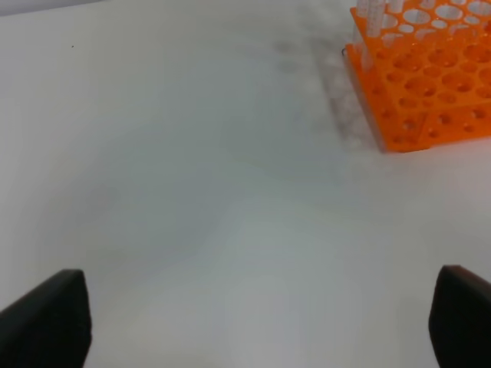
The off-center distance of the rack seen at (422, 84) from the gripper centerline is 15.0 centimeters right.
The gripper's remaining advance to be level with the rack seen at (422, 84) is 31.4 centimeters.
